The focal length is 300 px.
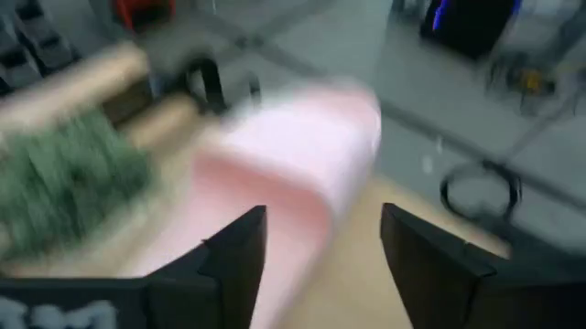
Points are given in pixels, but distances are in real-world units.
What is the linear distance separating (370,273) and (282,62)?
198.8cm

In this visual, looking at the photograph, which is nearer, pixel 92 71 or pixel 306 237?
pixel 306 237

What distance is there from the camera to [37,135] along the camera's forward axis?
0.266m

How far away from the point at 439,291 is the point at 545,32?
9.128 feet

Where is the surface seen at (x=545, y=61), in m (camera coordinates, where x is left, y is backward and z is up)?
(-1.711, -1.991, 0.713)

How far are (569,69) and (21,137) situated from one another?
2769 mm

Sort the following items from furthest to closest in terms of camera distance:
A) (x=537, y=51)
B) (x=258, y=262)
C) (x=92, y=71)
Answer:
(x=537, y=51) → (x=92, y=71) → (x=258, y=262)

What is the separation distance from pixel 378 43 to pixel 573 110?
4.176 feet

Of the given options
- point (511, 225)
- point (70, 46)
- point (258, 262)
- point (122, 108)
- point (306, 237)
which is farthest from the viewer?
point (70, 46)

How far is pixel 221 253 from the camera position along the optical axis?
0.067m

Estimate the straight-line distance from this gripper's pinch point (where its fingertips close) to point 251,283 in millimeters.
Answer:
38

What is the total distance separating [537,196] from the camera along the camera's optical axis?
1392 mm

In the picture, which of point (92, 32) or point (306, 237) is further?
point (92, 32)

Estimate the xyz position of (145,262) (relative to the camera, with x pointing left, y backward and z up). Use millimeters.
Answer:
(92, -181, -60)

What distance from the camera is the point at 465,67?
201.6 cm

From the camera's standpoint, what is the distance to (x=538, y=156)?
154.3 cm

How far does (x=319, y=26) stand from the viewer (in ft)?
7.603

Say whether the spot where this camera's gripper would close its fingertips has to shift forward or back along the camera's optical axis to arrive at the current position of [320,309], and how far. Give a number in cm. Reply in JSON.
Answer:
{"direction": "forward", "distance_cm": 5.8}

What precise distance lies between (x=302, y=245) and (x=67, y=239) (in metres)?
0.201

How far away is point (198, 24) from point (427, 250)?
2.612 meters

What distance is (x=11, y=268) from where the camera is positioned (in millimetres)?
234

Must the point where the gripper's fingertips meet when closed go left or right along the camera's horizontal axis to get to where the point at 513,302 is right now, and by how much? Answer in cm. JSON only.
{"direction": "right", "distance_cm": 2.6}

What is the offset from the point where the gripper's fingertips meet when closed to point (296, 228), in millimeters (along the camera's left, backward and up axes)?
(9, -85, -23)

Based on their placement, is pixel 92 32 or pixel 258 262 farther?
pixel 92 32

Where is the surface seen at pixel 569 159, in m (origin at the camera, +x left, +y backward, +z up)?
(-1.446, -1.532, 0.035)

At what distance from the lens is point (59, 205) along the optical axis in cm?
24.1

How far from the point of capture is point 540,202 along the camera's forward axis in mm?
1372
